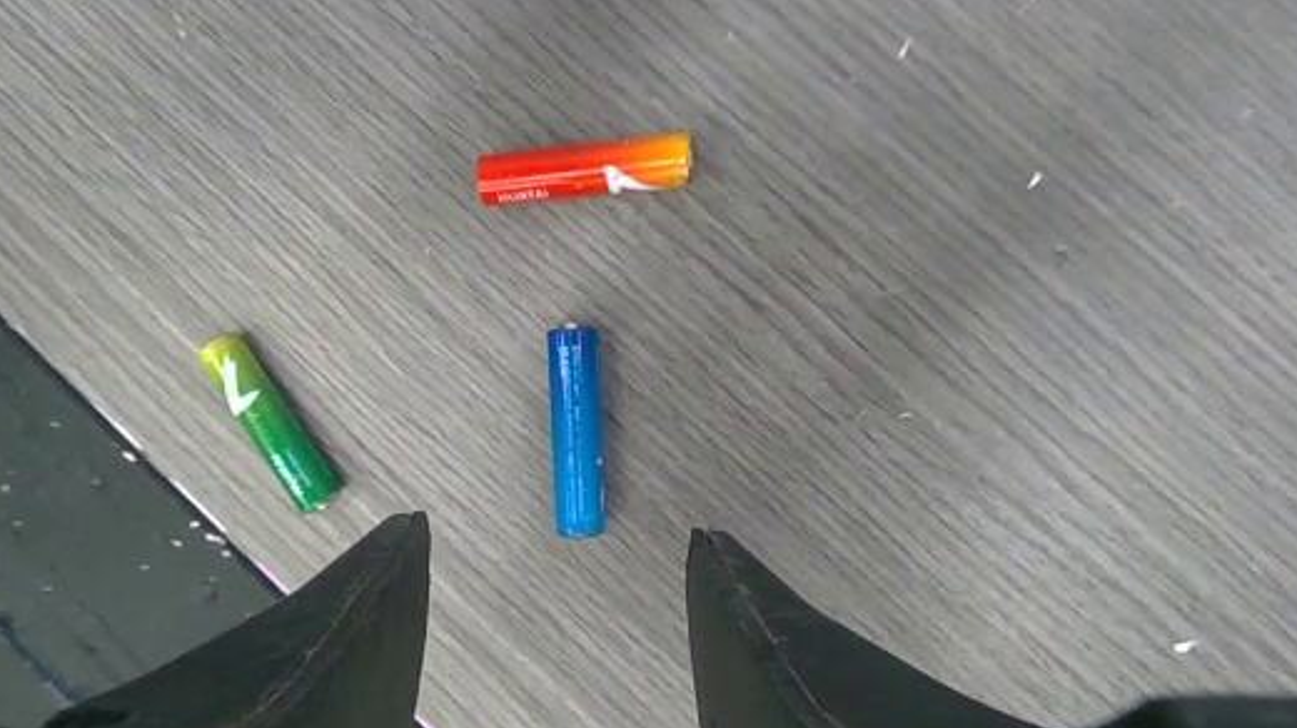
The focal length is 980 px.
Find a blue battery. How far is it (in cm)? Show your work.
Position in the image: (572, 345)
Edge pixels: (571, 324), (583, 536)
Size in pixels = √((583 - 571)² + (536 - 324)²) = 212 px
Physical size ≈ 4.3 cm
Distance from the camera = focal length × physical size / size in pixels = 980 × 4.3 / 212 = 19.9 cm
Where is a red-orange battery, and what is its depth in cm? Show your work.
Position in the image: (649, 163)
Edge pixels: (476, 181), (692, 158)
Size in pixels = √((692 - 476)² + (181 - 158)²) = 217 px
Physical size ≈ 4.2 cm
Distance from the camera = focal length × physical size / size in pixels = 980 × 4.2 / 217 = 19.0 cm
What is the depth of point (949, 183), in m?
0.183
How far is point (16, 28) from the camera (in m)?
0.218
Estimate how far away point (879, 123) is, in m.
0.184
